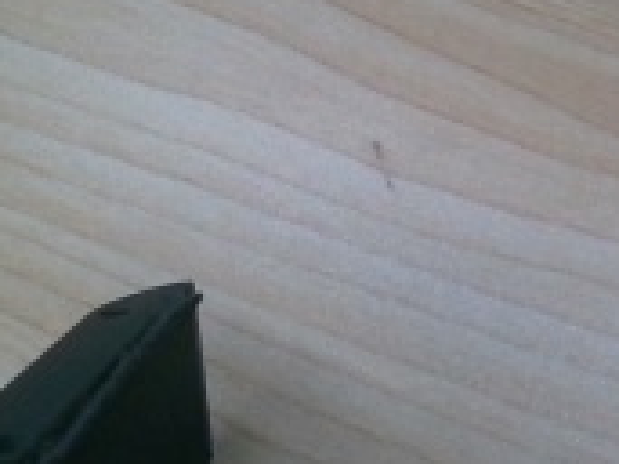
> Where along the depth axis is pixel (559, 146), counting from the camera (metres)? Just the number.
0.121
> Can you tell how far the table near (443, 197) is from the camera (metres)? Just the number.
0.120
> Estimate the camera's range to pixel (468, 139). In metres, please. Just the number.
0.125
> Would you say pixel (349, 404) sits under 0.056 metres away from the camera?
Nope.
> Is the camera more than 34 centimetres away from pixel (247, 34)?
Nope.
